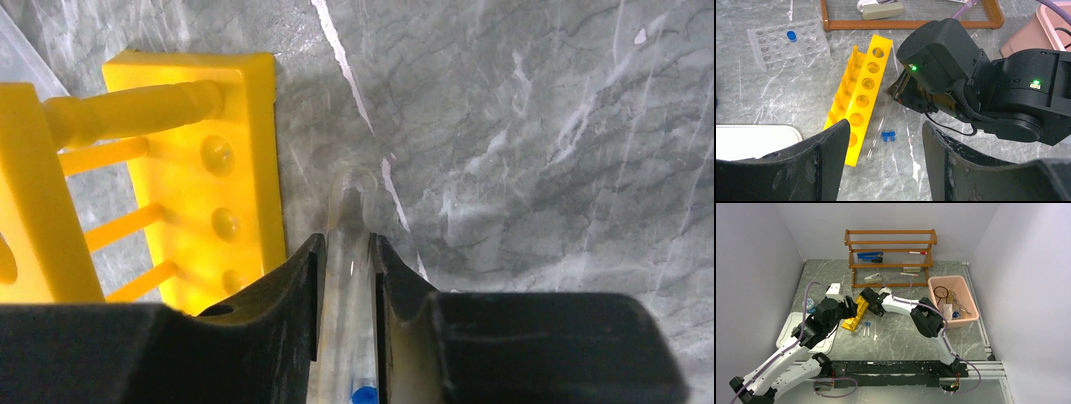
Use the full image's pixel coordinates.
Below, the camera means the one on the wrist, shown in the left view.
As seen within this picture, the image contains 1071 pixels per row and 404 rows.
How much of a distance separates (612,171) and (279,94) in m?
0.120

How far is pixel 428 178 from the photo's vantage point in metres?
0.135

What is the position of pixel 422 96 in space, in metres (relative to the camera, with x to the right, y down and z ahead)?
(0.020, -0.035, 0.125)

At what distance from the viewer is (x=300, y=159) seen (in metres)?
0.151

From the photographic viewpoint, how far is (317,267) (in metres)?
0.140

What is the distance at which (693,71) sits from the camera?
9.7cm

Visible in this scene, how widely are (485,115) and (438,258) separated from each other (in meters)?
0.058

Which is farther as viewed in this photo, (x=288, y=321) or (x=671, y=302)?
(x=671, y=302)

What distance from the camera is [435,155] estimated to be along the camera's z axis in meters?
0.131

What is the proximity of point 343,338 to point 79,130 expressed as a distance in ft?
0.453

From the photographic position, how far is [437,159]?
0.131m

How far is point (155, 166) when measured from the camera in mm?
162

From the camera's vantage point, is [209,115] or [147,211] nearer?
[209,115]

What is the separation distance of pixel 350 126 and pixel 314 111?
0.015 meters

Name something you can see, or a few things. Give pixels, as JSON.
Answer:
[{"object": "long clear glass tube", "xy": [347, 211]}]

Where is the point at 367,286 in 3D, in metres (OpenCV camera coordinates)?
(0.002, 0.039, 0.164)

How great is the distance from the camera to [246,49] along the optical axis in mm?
142

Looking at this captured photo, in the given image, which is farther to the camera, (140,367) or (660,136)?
(660,136)
